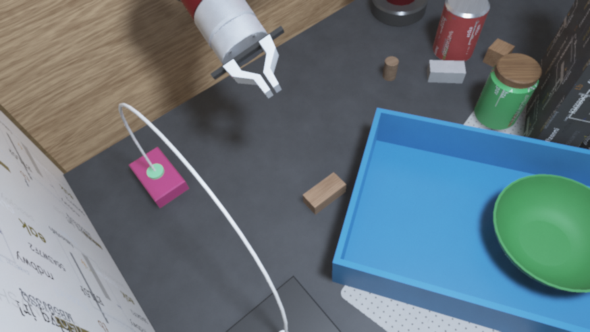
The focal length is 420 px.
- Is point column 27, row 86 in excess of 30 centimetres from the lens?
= Yes.
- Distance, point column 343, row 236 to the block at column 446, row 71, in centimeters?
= 39.4
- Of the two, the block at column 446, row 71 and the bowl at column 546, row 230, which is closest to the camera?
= bowl
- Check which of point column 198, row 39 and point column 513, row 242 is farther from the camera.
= point column 198, row 39
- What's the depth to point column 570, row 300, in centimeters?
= 54.6
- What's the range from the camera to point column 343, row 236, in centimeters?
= 53.8
